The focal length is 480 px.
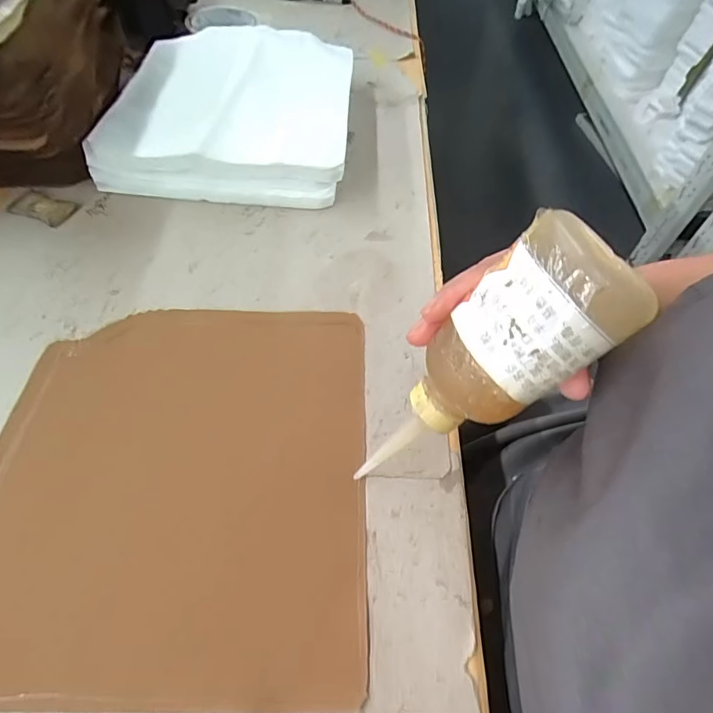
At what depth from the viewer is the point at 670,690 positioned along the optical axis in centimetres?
14.6

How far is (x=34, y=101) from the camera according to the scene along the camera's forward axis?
357 millimetres

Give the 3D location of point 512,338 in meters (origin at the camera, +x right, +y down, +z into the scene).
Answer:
(0.068, -0.008, 0.208)

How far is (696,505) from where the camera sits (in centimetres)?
15.4

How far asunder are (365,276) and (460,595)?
232 mm

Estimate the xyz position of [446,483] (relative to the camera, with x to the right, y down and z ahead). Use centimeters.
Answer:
(5.4, 7.6, 28.9)

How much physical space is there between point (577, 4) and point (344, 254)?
8.522 ft

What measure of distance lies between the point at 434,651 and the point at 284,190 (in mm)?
352

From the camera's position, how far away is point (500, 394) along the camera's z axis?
0.219 meters

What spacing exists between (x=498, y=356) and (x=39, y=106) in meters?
0.384

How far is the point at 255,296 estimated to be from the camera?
14.29 inches

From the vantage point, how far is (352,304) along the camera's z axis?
0.365 metres

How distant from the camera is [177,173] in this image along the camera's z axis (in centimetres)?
40.7

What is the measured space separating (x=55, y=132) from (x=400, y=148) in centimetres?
30.7

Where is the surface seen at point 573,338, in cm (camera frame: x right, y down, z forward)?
(9.1, -0.7, 20.1)

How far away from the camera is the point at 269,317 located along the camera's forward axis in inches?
13.92

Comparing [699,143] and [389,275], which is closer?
[389,275]

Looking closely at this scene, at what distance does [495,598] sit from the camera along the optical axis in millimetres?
287

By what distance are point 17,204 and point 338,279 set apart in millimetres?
277

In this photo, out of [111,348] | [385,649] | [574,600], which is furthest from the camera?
[111,348]

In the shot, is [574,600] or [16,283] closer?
[574,600]

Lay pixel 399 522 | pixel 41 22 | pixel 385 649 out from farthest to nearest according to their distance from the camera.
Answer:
pixel 41 22
pixel 399 522
pixel 385 649

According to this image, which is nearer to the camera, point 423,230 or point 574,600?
point 574,600
